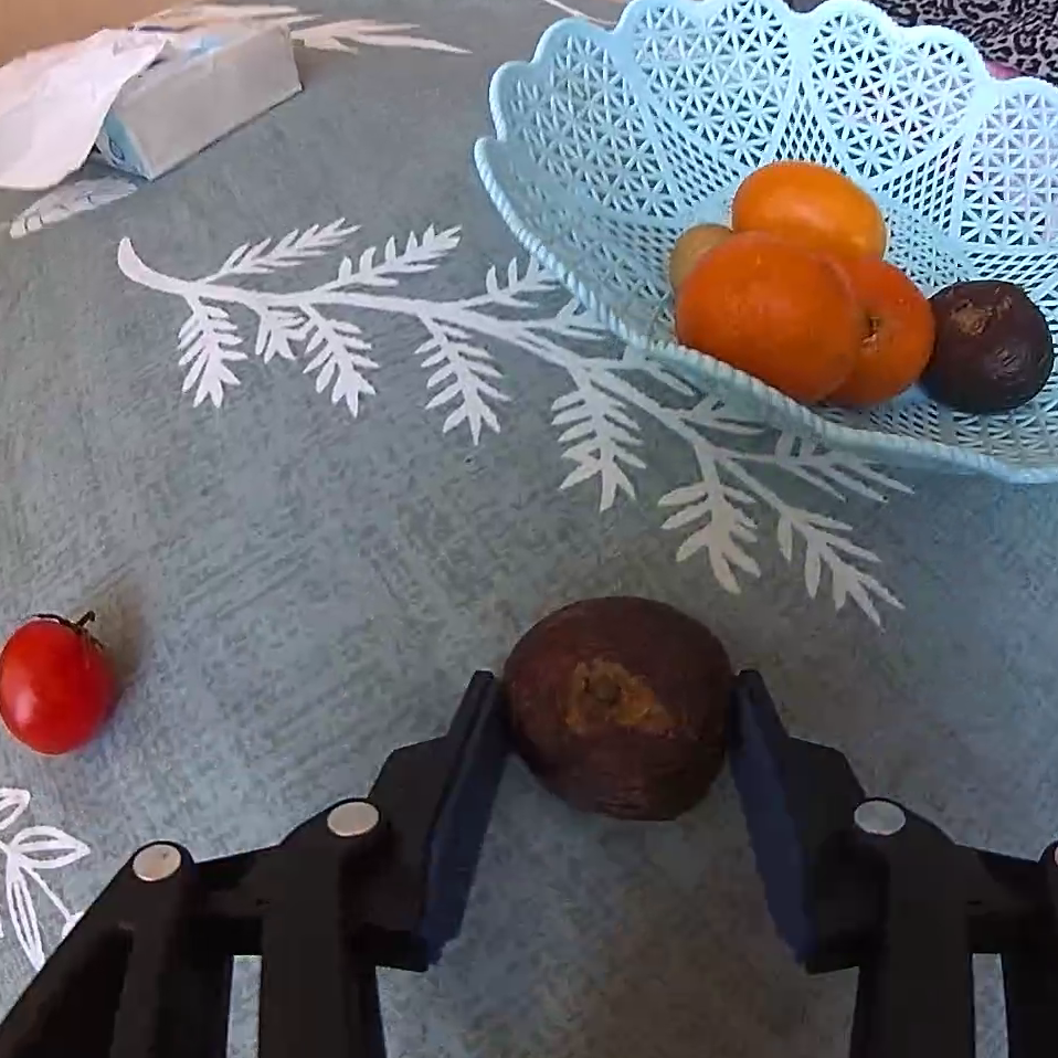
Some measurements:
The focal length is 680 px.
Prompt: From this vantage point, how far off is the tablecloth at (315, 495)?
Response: Maybe 5.7 inches.

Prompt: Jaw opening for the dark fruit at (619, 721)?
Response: That'd be about 1.5 inches.

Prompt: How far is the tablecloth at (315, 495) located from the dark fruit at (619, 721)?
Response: ~3.5 inches

